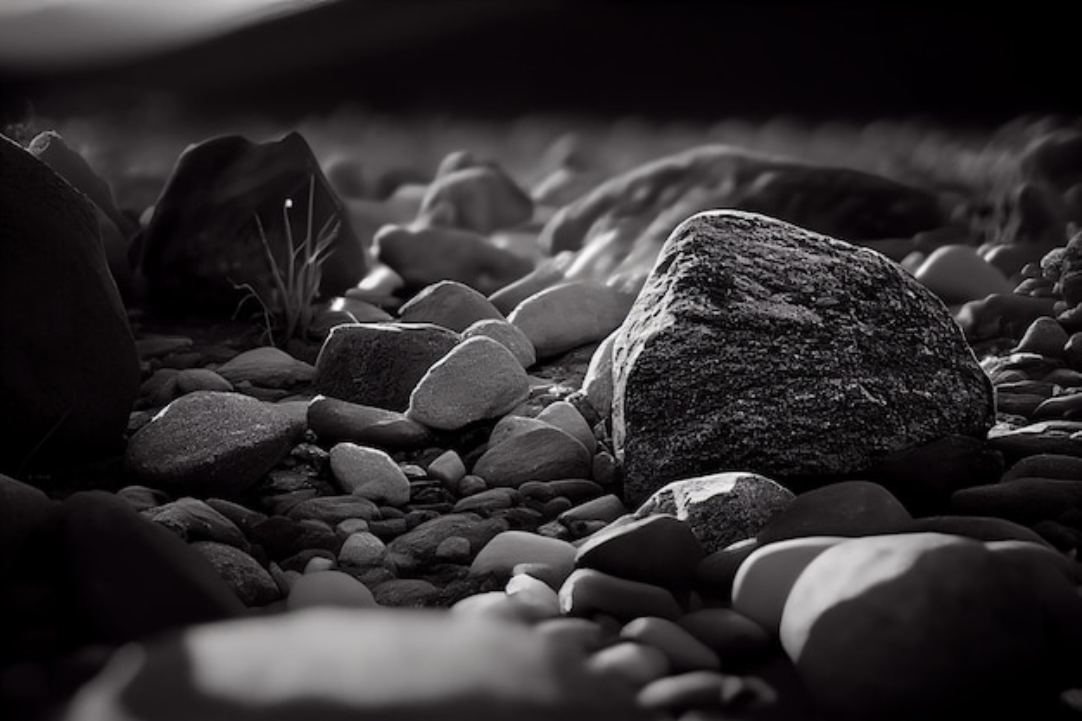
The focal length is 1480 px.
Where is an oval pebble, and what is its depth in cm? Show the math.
Location: (614, 597)
Edges: (560, 590), (678, 606)
Span in pixels = sqrt((678 - 560)^2 + (606 - 590)^2) = 119 px
Real span ≈ 6.1 cm
Distance from the camera = focal length * real span / span in pixels = 1480 * 6.1 / 119 = 75.9 cm
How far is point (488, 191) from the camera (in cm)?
153.1
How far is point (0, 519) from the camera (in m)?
0.73
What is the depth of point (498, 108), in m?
0.77
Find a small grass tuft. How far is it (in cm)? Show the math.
Location: (292, 274)
Edges: (277, 344), (315, 178)
Span in pixels = sqrt((315 - 277)^2 + (344 - 178)^2) = 170 px
Real span ≈ 13.8 cm
Distance from the camera = focal length * real span / span in pixels = 1480 * 13.8 / 170 = 120.1 cm
